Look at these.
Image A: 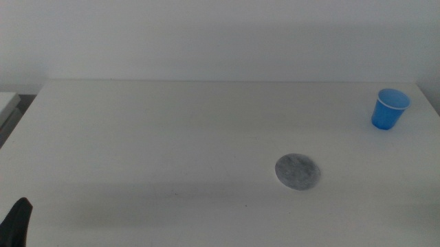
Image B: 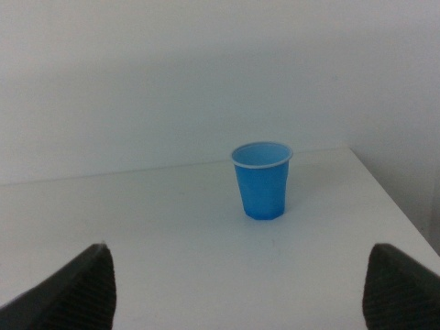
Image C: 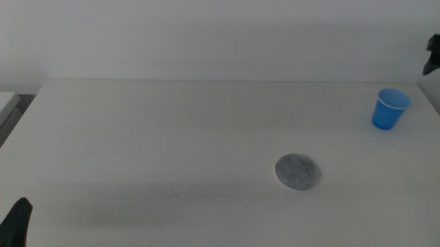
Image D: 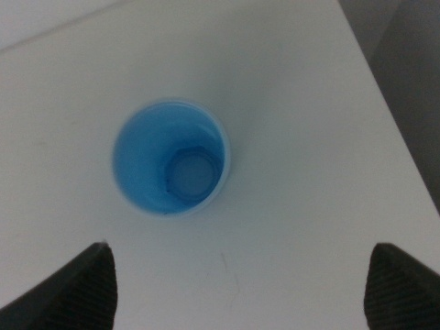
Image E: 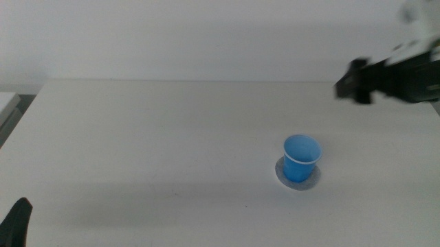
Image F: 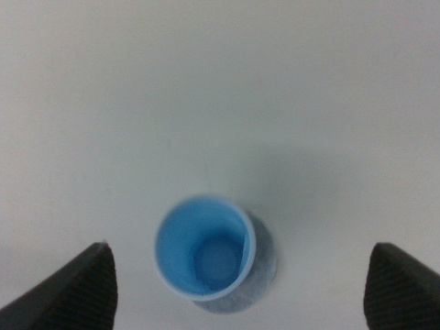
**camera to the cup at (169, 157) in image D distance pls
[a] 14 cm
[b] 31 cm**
b

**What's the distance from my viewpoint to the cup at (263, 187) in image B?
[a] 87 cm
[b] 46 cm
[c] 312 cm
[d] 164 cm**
b

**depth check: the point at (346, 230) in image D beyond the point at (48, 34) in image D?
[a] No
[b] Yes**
a

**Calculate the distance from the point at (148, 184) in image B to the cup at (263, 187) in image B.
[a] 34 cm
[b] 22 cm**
b

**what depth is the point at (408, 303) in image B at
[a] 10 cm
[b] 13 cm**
a

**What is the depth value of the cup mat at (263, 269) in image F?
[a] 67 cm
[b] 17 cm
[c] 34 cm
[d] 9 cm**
c

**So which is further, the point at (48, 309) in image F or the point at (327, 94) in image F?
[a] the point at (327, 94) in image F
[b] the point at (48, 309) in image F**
a

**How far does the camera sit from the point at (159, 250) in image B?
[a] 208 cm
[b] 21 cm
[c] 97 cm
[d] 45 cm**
d

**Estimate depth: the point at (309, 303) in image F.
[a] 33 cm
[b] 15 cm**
a

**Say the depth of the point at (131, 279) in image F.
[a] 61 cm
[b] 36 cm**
b

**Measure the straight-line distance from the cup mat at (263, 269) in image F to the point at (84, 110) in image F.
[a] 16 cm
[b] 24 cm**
b

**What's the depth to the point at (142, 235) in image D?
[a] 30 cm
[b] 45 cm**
a

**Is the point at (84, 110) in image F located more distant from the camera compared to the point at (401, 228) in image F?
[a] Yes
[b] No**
a

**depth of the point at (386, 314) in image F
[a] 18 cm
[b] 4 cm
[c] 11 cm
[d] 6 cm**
c

